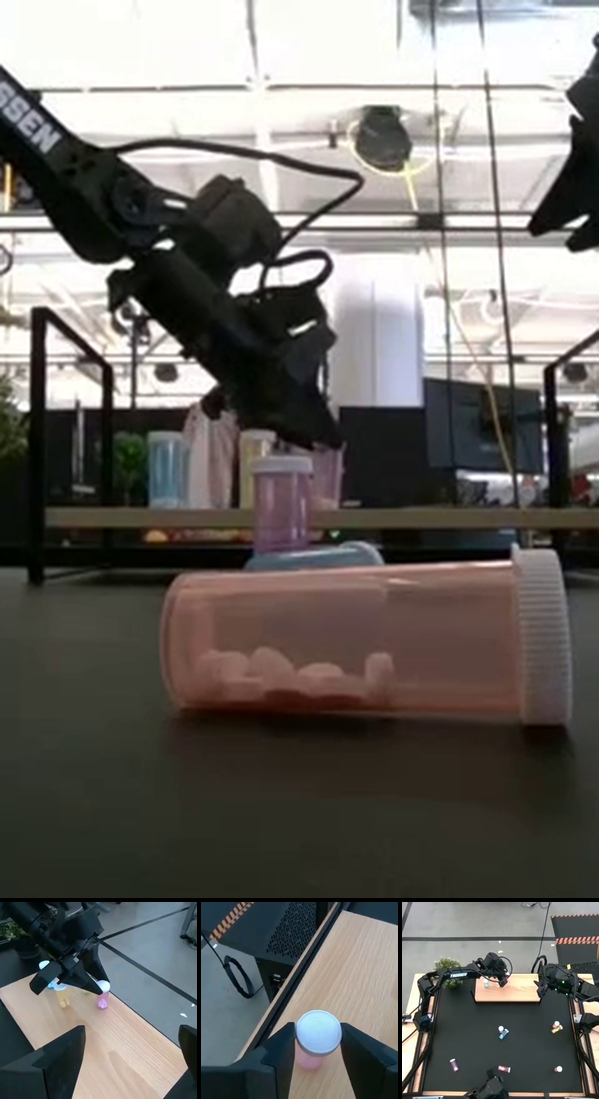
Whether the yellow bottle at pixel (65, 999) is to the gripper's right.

no

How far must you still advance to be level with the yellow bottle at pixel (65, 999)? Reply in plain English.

The gripper's remaining advance to be level with the yellow bottle at pixel (65, 999) is 0.247m.

